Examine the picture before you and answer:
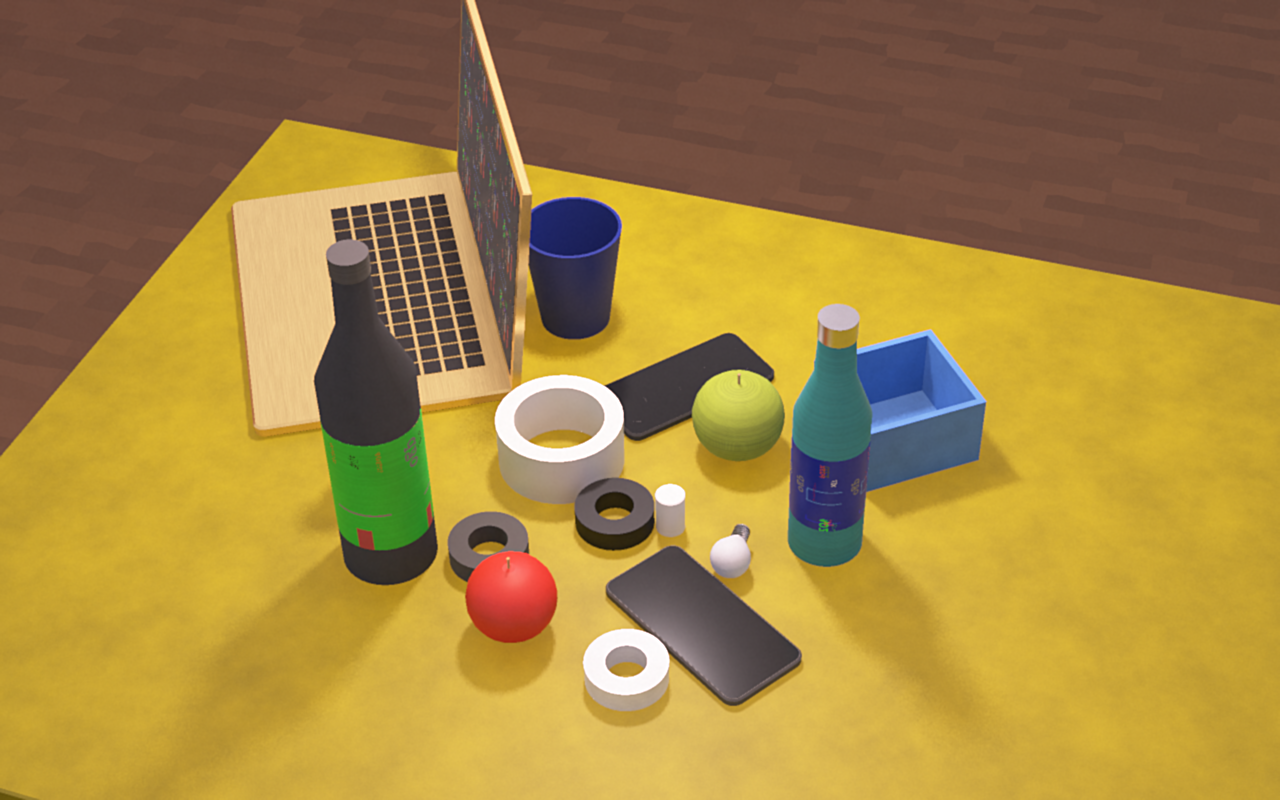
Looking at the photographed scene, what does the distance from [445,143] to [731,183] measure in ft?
1.645

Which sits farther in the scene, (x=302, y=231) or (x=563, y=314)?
(x=302, y=231)

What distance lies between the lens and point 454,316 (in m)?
1.801

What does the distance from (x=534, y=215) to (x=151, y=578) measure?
0.464 m

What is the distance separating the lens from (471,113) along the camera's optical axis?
1836 millimetres

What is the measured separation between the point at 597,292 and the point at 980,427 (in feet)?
1.175

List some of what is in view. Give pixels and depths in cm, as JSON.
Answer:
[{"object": "phone", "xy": [704, 625], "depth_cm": 152.3}, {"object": "cylinder", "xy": [670, 510], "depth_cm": 158.4}]

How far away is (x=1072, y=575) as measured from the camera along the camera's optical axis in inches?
61.65

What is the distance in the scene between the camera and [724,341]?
69.84 inches

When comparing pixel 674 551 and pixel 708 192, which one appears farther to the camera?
pixel 708 192

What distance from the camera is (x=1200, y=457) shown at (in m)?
1.663

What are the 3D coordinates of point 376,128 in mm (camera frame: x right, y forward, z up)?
(-456, 3444, 469)

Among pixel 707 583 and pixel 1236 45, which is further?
pixel 1236 45

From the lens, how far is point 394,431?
1.471 meters

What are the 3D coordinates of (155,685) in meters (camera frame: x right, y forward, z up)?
(-0.365, 1.499, -0.215)

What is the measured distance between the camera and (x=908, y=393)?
1.724 metres

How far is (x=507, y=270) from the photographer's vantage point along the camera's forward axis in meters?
1.695

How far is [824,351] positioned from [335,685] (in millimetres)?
443
